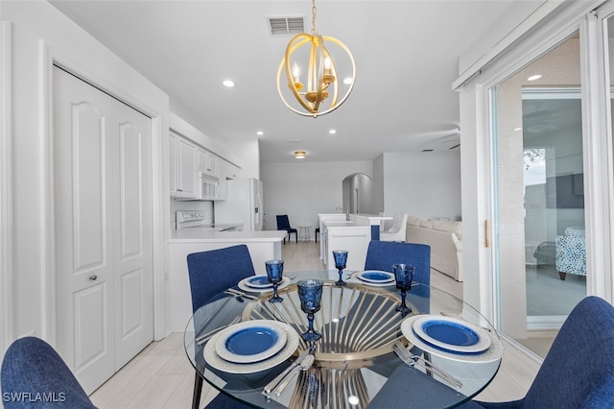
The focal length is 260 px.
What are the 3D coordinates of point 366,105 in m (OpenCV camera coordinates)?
(0.85, -1.43, 3.71)

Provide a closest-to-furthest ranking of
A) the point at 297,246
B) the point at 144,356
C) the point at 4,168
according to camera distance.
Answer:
1. the point at 4,168
2. the point at 144,356
3. the point at 297,246

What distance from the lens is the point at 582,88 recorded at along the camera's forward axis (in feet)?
4.99

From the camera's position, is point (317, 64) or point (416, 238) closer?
point (317, 64)

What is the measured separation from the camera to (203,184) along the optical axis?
11.7 feet

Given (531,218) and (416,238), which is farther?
(416,238)

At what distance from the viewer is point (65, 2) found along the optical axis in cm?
178

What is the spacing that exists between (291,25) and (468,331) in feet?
7.39

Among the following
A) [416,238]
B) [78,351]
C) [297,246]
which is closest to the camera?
[78,351]

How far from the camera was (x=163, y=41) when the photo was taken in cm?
219

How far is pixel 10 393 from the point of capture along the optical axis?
39 cm

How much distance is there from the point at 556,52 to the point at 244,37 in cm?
229

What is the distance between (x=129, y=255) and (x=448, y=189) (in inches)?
299

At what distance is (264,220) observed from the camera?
27.9 ft

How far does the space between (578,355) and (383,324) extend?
1.90 feet

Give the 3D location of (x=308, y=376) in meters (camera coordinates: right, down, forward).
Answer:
(0.00, 0.52, 0.78)

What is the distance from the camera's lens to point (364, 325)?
3.57ft

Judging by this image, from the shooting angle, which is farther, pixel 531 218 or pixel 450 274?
pixel 450 274

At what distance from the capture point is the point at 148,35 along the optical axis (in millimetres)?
2109

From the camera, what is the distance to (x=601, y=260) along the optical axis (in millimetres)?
1447

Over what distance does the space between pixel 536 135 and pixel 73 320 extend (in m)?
3.47

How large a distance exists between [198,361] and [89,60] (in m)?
1.96

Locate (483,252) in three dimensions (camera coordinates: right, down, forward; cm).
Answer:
(159, 44, 233)
